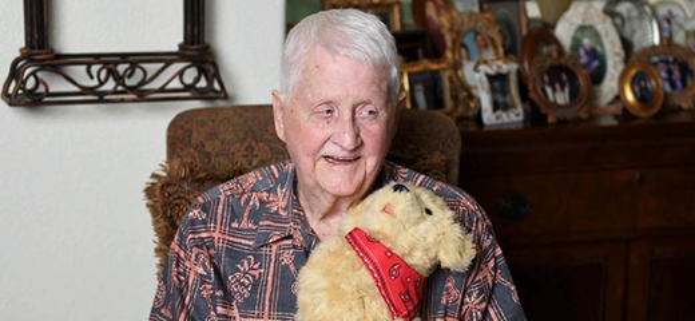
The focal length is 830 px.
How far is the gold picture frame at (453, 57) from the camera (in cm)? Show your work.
Edges: (460, 11), (471, 117)
Physical size ≈ 32.8 cm
Size in pixels = sqrt((471 - 460)^2 + (117 - 11)^2) = 107 px
Depth = focal length * physical size / size in pixels = 830 * 32.8 / 107 = 254.4 cm
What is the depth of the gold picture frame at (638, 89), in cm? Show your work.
Edges: (641, 61), (641, 117)
Physical size ≈ 18.2 cm
Size in pixels = 117 - 61 = 56 px
Depth = focal length * physical size / size in pixels = 830 * 18.2 / 56 = 269.8 cm
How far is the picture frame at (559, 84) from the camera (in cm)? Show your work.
Edges: (552, 53), (552, 123)
Physical size ≈ 22.0 cm
Size in pixels = 123 - 53 = 70 px
Depth = focal length * physical size / size in pixels = 830 * 22.0 / 70 = 260.9 cm
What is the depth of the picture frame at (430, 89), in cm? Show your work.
Edges: (426, 58), (426, 110)
Physical size ≈ 15.4 cm
Size in pixels = 110 - 58 = 52 px
Depth = focal length * physical size / size in pixels = 830 * 15.4 / 52 = 245.8 cm
